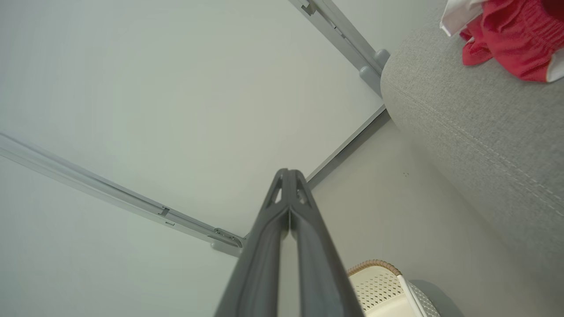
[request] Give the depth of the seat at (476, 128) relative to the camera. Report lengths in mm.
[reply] Roughly 212 mm.
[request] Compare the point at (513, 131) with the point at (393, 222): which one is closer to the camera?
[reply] The point at (513, 131).
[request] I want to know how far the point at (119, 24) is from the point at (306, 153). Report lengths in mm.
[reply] Roughly 738 mm.
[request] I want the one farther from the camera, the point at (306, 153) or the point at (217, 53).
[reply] The point at (306, 153).
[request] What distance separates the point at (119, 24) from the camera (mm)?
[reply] Roughly 607 mm.
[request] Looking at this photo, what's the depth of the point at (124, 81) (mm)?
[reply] Roughly 694 mm.
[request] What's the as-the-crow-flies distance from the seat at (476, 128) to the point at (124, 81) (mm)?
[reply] Roughly 889 mm.
